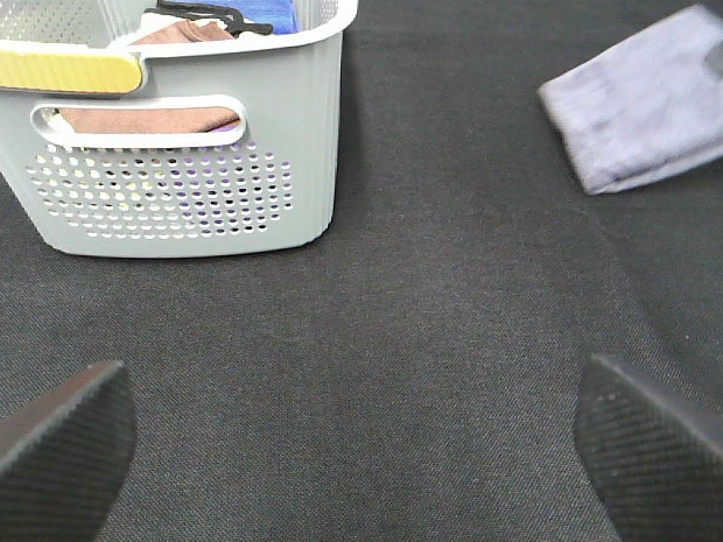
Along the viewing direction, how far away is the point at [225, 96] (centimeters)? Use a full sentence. The point at [225, 96] has a depth from the camera of 31.0 cm.
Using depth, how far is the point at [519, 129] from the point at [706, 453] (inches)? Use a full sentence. A straight line from the point at [519, 129] to the point at [706, 453] would be 19.5 in long.
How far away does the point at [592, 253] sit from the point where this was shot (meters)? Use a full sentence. From the viewpoint of this photo, the point at [592, 253] is 0.451 m away.
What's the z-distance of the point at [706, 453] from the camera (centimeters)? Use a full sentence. The estimated depth of the point at [706, 453] from the camera is 8.1 cm.
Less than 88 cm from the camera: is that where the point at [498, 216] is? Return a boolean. True
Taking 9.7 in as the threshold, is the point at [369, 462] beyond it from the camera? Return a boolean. True
